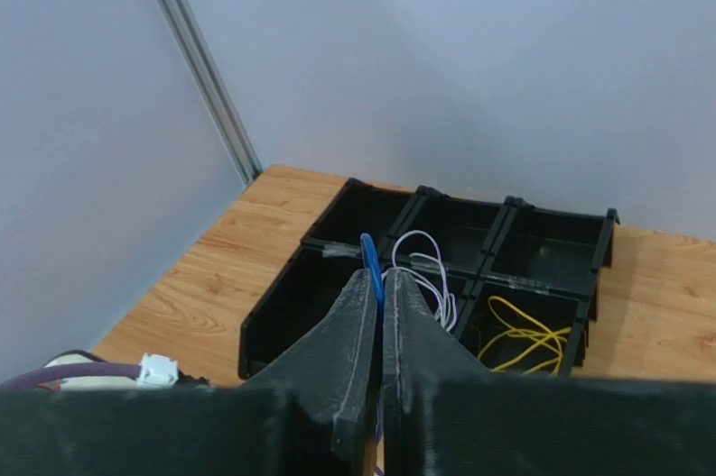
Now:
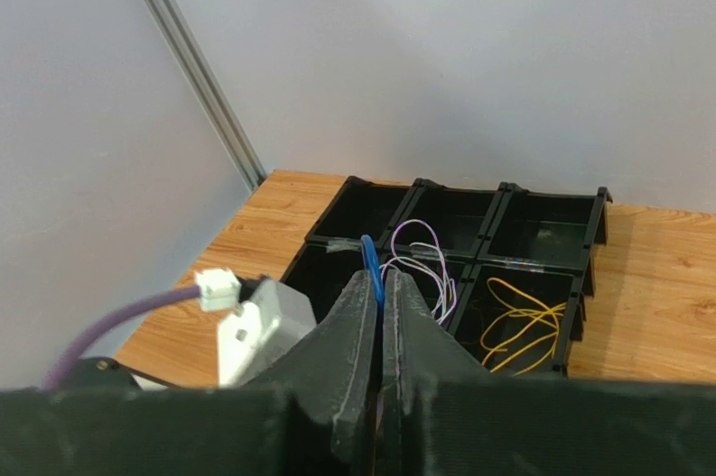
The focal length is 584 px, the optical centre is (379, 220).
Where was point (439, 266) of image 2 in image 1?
[439, 280]
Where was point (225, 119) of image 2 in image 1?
[223, 109]
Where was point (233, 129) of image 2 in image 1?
[231, 120]
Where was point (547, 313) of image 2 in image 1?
[550, 336]
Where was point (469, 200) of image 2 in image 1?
[473, 211]
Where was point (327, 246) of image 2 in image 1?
[323, 250]
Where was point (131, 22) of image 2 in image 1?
[133, 2]
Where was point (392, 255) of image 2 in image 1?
[391, 265]
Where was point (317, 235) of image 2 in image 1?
[313, 238]
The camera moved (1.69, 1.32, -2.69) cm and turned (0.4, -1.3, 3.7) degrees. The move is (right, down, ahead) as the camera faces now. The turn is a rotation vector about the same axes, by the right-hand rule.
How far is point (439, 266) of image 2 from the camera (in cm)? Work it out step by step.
In image 1: (439, 280)
Lens distortion: small
Without the rotation = (439, 280) rotated by (-0.4, 1.3, -3.7) degrees = (456, 280)
Shift in x = 456 - 439 = 17 px
Pixels from centre = 456 - 379 = 77 px
Depth = (focal length * move right - pixels from centre * move ahead) / shift = (584 * 1.69 - 77 * (-2.69)) / 17 = (986.96 - (-207.13)) / 17 = 1194.09 / 17 = 70.2 cm
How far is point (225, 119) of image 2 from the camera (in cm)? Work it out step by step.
In image 1: (223, 109)
Lens distortion: small
Without the rotation = (223, 109) rotated by (-0.4, 1.3, -3.7) degrees = (231, 124)
Shift in x = 231 - 225 = 6 px, too small to triangulate
Depth: about 102.9 cm
